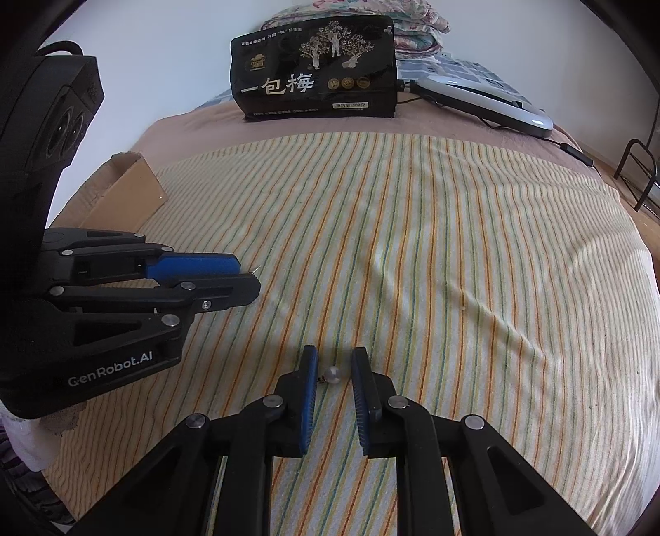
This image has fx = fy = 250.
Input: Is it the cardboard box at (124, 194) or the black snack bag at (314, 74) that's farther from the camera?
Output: black snack bag
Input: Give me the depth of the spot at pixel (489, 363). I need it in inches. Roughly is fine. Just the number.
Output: 4
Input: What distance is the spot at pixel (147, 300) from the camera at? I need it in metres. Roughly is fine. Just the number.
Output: 0.08
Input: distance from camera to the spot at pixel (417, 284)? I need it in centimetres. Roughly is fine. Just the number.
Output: 14
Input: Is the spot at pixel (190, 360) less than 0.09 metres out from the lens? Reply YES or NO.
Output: NO
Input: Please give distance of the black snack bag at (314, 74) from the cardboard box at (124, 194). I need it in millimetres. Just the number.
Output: 271
